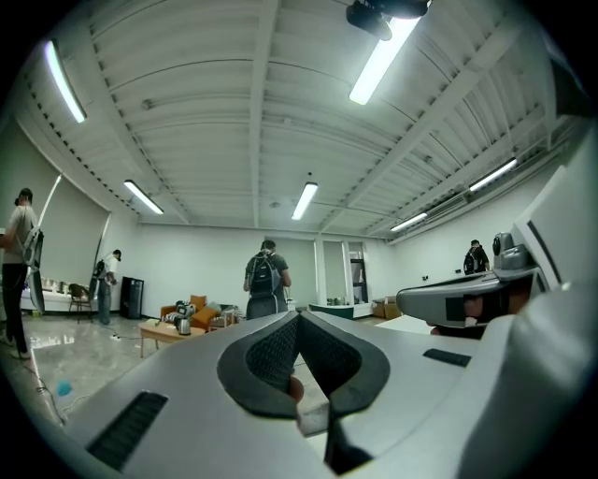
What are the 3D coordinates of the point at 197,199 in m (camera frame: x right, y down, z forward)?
(-2.224, -0.900, 2.644)

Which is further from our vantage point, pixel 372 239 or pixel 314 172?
pixel 372 239

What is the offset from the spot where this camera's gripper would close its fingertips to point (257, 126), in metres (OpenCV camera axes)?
(-0.452, -1.273, 1.124)

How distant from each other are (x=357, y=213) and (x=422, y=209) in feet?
6.482

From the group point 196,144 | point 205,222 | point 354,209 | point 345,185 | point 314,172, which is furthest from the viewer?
point 205,222

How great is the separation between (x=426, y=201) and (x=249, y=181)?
3839mm

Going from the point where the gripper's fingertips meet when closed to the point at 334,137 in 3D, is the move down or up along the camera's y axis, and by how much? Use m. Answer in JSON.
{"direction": "up", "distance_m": 1.392}

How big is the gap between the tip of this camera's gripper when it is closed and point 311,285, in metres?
4.127

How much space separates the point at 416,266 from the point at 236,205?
5.904 metres

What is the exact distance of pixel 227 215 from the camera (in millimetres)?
3460

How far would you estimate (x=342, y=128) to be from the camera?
1.433 metres

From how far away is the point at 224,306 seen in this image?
9.791ft

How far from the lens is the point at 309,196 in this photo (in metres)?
2.285

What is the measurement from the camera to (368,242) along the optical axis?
4770mm

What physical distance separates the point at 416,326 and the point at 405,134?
2383 millimetres

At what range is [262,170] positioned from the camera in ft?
6.891

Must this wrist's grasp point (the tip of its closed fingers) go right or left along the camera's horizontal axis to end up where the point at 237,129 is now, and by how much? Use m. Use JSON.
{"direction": "left", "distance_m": 0.752}

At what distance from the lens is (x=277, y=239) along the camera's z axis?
4.136m

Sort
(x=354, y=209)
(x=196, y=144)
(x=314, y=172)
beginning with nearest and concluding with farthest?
(x=196, y=144) < (x=314, y=172) < (x=354, y=209)

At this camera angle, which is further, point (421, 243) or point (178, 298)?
point (421, 243)

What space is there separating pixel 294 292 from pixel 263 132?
3.666 metres

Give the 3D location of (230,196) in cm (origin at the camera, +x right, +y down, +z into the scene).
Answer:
(-142.6, -91.1, 269.3)

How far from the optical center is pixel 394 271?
4699 millimetres

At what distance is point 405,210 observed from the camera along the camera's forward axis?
121.76 inches

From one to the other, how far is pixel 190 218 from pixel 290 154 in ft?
10.393

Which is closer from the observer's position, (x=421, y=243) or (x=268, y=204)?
(x=268, y=204)

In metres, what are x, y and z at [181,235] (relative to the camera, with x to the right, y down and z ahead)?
(-3.221, -0.149, 3.222)
